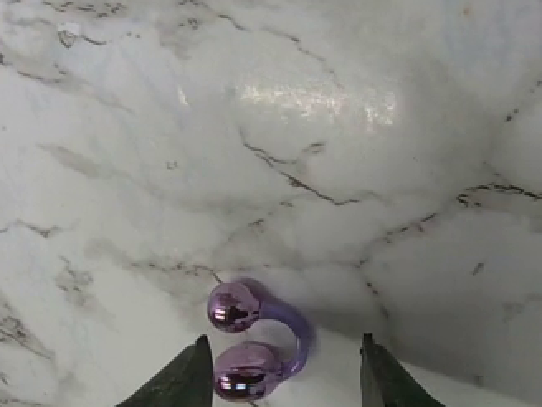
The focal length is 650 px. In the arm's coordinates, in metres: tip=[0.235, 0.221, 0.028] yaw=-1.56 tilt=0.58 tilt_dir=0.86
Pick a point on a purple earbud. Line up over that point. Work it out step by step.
Purple earbud: at (250, 369)
Where the gripper would land: (315, 323)
Error right in the picture ~ -0.013 m
Error up in the picture ~ -0.010 m
Picture right, in the arm's axes = (cos(yaw), sin(yaw)) = (cos(-1.56), sin(-1.56)) = (0.011, -1.000)
Picture up, in the arm's axes = (-sin(yaw), cos(yaw)) = (1.000, 0.011)
Move = error right * picture right + error up * picture up = -0.013 * (0.011, -1.000) + (-0.010) * (1.000, 0.011) = (-0.010, 0.013) m
New position = tip + move = (0.235, 0.221) + (-0.010, 0.013) = (0.225, 0.234) m
Length of the move = sqrt((-0.010)**2 + 0.013**2) = 0.016 m
Lined up to begin with (within 0.02 m)? 0.016 < 0.02, so yes
